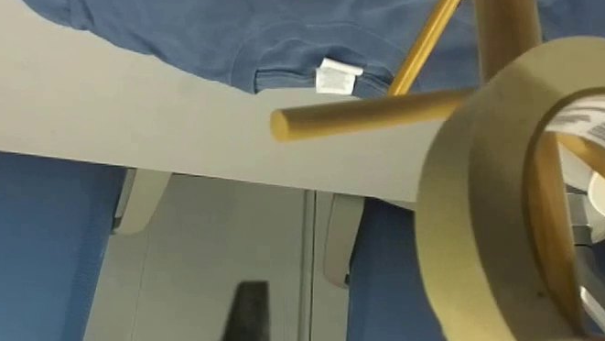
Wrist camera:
In this image, the depth of the tape seen at [451, 235] is roughly 15.8 centimeters.
Along the camera's viewing axis, the surface at [372, 233] is 98.8 centimeters out.
Seen from the camera, the surface at [511, 125] lies at a depth of 16.7 centimeters.
Measured in 3D, the distance from the surface at [272, 231] to the tape seen at [451, 235] is 160.8 centimeters.
